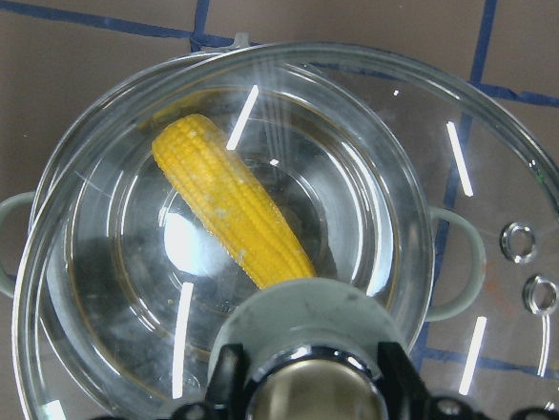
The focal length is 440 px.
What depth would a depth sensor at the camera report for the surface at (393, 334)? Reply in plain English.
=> Measured from the camera, the surface at (393, 334) is 14.9 cm away.
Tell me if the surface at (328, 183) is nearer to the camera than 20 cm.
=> no
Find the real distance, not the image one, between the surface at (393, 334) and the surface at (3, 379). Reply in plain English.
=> The surface at (393, 334) and the surface at (3, 379) sit about 40.1 cm from each other.
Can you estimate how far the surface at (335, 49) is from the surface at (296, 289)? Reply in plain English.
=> The straight-line distance between the surface at (296, 289) and the surface at (335, 49) is 10.1 cm.
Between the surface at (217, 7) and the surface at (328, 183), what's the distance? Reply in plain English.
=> Between the surface at (217, 7) and the surface at (328, 183), the distance is 19.4 cm.
